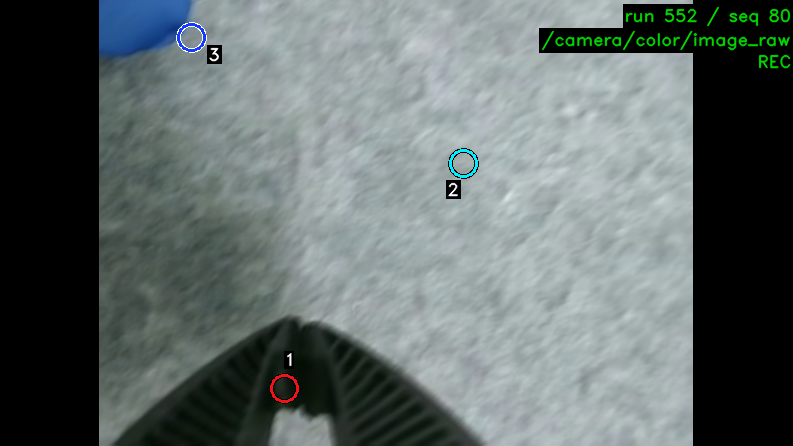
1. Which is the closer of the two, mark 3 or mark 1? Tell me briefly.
Mark 1.
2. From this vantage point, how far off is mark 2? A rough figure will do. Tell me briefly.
Approximately 0.19 meters.
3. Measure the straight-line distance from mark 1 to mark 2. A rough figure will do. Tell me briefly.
About 0.10 meters apart.
